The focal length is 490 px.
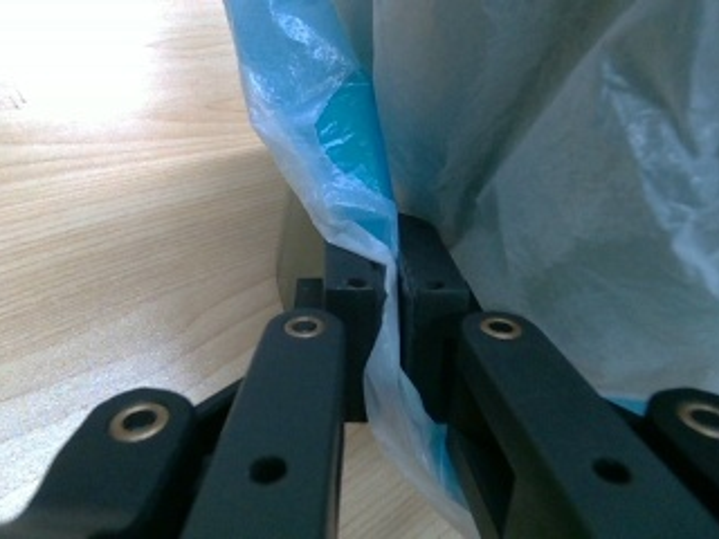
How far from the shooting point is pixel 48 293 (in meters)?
0.169

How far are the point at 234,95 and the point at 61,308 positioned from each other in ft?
0.481

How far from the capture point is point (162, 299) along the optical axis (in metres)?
0.181

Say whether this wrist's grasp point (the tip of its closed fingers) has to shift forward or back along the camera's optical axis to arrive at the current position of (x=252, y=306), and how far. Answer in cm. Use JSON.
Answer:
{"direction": "forward", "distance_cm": 8.4}

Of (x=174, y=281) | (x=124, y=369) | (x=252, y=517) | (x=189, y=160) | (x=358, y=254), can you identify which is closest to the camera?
(x=252, y=517)

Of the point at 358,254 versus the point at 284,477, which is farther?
the point at 358,254

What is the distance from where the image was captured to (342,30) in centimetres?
10.9

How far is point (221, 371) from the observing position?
0.173 meters

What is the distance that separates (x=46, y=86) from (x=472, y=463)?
0.814 ft

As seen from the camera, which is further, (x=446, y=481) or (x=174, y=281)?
(x=174, y=281)

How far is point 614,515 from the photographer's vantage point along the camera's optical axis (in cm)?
4.7

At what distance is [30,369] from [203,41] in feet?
0.678

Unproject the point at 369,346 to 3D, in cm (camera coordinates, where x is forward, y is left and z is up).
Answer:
(9.0, -0.2, -1.4)

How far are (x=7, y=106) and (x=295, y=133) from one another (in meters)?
0.181

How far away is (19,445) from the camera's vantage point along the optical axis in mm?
141

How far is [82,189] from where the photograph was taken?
19.7cm

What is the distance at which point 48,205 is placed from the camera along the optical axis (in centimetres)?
18.8

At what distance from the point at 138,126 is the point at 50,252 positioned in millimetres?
78

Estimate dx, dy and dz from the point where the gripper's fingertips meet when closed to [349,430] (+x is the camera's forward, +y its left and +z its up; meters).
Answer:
(0.068, 0.005, -0.063)

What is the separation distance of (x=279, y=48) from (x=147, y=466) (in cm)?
8.7

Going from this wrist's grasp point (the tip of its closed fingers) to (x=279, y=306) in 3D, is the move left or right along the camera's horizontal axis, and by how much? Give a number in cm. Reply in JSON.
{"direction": "left", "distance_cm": 3.4}

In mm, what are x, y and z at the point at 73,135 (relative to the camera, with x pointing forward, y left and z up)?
(211, 127, 59)

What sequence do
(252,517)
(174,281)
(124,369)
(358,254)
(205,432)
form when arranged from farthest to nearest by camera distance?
(174,281) → (124,369) → (358,254) → (205,432) → (252,517)

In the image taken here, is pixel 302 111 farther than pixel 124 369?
No

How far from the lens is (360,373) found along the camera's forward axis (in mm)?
92

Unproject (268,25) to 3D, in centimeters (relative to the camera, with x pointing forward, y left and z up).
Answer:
(10.5, 2.0, 5.3)

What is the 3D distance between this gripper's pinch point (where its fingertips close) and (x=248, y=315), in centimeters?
9.6
